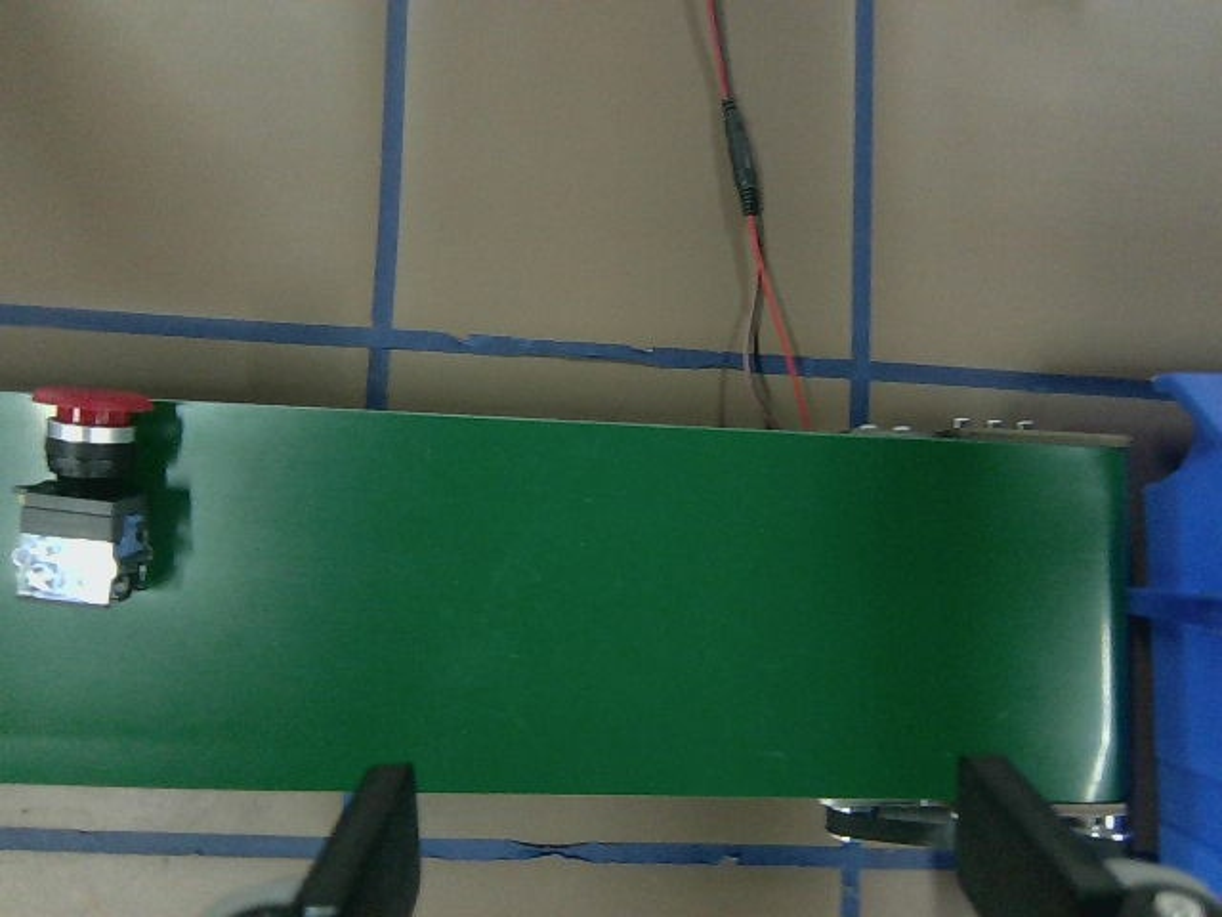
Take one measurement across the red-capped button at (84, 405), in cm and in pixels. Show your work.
Actual size ~ 4.3 cm
Edges: (36, 402), (147, 411)
Size in pixels = sqrt((147 - 36)**2 + (411 - 402)**2) = 111 px
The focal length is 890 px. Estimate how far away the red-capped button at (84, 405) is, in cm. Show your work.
Depth = focal length * actual size / size in pixels = 890 * 4.3 / 111 = 34.5 cm
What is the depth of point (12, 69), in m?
0.42
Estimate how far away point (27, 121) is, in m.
0.42
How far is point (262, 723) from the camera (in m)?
0.34
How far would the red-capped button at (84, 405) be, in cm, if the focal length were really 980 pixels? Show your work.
Depth = focal length * actual size / size in pixels = 980 * 4.3 / 111 = 38.0 cm
